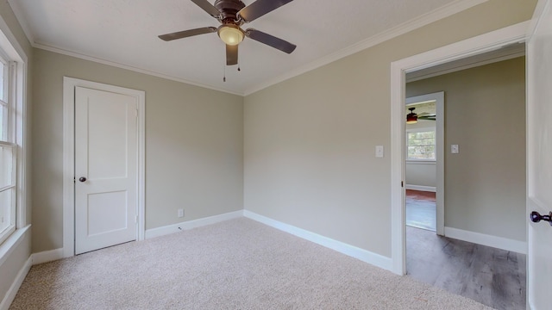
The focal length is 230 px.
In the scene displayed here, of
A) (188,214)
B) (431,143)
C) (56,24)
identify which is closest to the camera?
(56,24)

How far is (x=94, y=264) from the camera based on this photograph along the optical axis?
240 cm

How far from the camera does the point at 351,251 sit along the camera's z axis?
2.61 metres

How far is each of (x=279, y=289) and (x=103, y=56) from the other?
3.27 m

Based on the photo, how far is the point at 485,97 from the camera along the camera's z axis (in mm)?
2924

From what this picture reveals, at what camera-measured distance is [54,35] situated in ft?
7.45

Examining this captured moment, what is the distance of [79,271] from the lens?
7.41ft

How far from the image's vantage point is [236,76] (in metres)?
3.41

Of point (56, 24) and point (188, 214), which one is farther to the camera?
point (188, 214)

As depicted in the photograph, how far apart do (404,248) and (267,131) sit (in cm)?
249

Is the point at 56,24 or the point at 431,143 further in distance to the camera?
the point at 431,143

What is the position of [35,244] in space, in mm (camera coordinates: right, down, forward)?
(-2575, 957, 2412)

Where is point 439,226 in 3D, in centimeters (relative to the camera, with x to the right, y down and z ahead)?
(238, 105, 328)

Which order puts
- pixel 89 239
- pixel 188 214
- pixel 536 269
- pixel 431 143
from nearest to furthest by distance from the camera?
pixel 536 269
pixel 89 239
pixel 188 214
pixel 431 143

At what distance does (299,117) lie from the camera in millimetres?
3252

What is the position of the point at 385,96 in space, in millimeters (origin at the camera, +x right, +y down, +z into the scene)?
(1125, -596, 2303)

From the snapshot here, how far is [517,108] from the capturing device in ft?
8.80

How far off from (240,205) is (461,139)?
11.9 ft

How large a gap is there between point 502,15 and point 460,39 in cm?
26

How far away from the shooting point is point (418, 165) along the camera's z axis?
7.31 m

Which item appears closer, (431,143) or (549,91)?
(549,91)

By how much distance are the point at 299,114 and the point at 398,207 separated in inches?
68.8

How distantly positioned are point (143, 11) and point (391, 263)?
3264 mm
